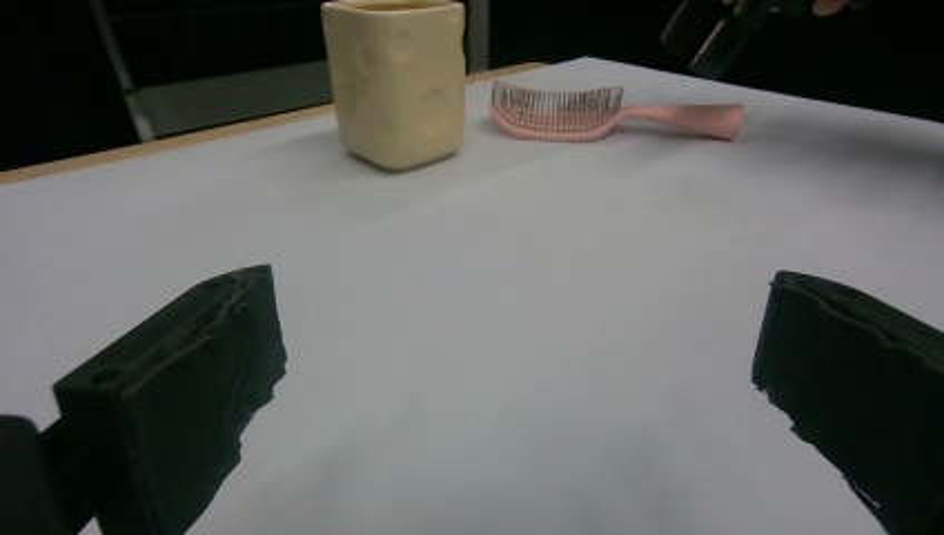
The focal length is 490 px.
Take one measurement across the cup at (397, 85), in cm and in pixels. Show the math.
Physical size ≈ 10.0 cm
Endpoints: (330, 85), (464, 85)
Size in pixels = 464 - 330 = 134 px
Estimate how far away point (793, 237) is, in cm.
29.5
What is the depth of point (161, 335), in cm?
6.5
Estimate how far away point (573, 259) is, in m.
0.273
